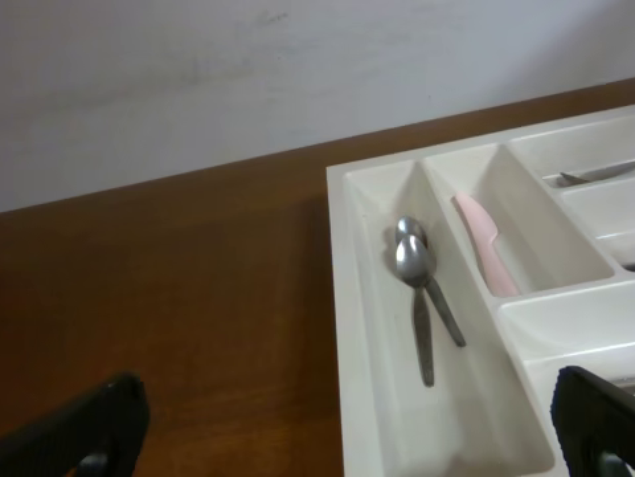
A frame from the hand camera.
Is it a move to the right to line the TCP up with the pink knife at [482, 225]? Reply YES or NO.

YES.

Does the TCP fall short of the pink knife at [482, 225] after 50 centimeters along its heading? Reply YES or NO.

NO.

